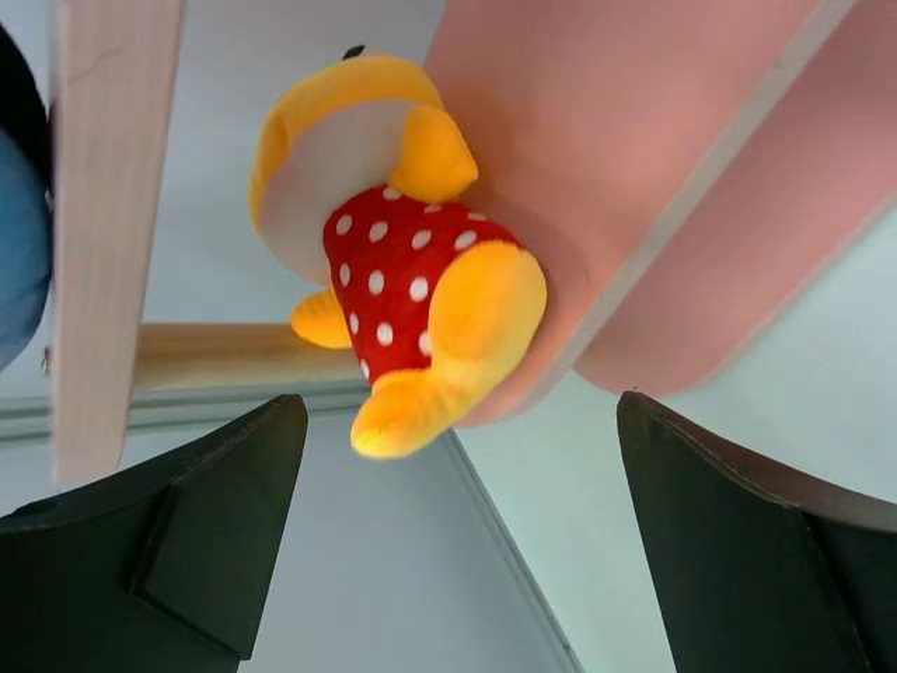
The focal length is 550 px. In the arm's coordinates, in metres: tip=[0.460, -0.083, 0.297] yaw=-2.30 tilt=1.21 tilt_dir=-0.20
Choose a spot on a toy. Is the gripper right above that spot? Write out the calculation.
Toy: pixel (435, 295)
Where the gripper would land: (842, 390)
Gap right in the picture: about -0.039 m
Gap up in the picture: about 0.038 m
Picture right, in the arm's axes = (cos(yaw), sin(yaw)) = (cos(-2.30), sin(-2.30)) = (-0.666, -0.746)
Picture up, in the arm's axes = (-sin(yaw), cos(yaw)) = (0.746, -0.666)
Move = gap right * picture right + gap up * picture up = -0.039 * (-0.666, -0.746) + 0.038 * (0.746, -0.666) = (0.054, 0.004) m
Goal = tip + move = (0.460, -0.083) + (0.054, 0.004) = (0.514, -0.079) m
Length of the move = sqrt(0.054^2 + 0.004^2) = 0.054 m
Lined up (within 0.02 m)? 0.054 >= 0.02, so no
